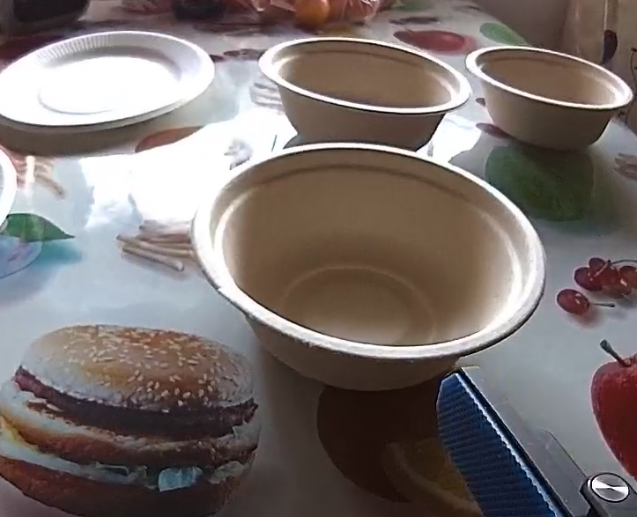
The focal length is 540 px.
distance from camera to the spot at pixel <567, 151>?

37.5 cm.

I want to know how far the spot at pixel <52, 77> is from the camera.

38.3 cm.

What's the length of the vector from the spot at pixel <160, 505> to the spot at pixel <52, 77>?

36.3 cm.

